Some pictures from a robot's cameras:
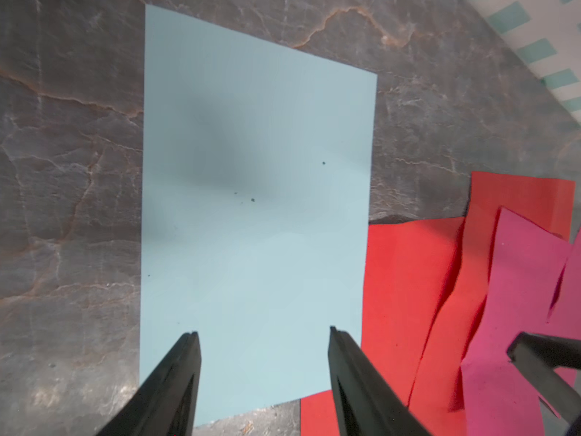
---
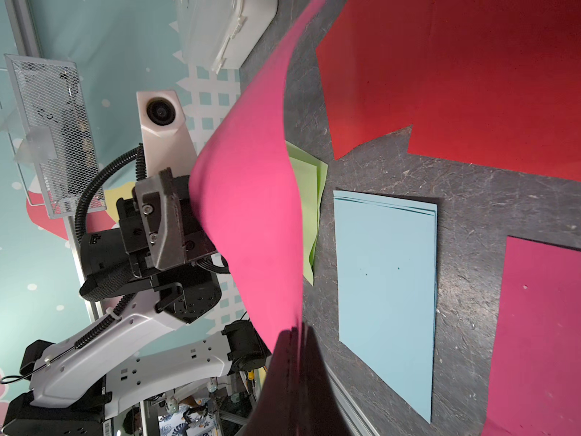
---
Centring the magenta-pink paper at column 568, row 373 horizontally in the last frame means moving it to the left.
